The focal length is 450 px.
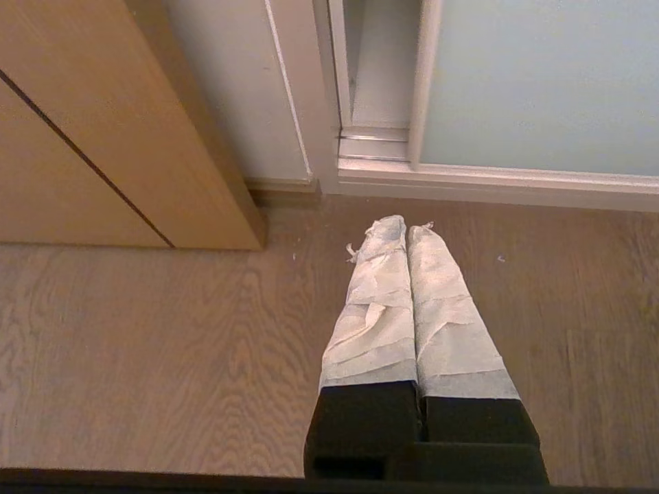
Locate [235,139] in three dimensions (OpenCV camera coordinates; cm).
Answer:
(-13.9, -16.1, 68.1)

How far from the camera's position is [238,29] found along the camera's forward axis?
0.501 metres

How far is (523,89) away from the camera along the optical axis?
0.570 metres

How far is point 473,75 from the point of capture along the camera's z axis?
0.559 metres

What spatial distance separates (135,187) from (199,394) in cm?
33.0

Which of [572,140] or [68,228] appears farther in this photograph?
[68,228]

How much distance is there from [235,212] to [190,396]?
0.301m

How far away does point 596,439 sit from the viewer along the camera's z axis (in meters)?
0.618

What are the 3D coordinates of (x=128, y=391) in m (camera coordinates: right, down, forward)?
(-0.315, 0.228, 0.717)

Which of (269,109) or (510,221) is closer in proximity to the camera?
(269,109)

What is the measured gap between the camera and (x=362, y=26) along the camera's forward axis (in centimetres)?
88.4

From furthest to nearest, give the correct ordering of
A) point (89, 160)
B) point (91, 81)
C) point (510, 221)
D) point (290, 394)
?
1. point (510, 221)
2. point (290, 394)
3. point (89, 160)
4. point (91, 81)

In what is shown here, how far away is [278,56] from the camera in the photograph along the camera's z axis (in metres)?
0.537

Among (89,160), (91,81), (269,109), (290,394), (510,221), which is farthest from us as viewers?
(510,221)

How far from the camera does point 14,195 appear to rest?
2.097ft

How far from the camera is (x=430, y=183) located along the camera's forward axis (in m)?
0.773

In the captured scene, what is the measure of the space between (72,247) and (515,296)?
784 millimetres

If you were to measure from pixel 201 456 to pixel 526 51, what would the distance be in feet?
2.319

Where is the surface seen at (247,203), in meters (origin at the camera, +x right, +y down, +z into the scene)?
(-0.120, -0.064, 0.672)

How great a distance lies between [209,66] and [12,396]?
0.608 metres

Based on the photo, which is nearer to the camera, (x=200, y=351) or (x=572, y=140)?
(x=572, y=140)

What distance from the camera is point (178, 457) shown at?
670mm

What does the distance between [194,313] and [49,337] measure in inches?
9.60
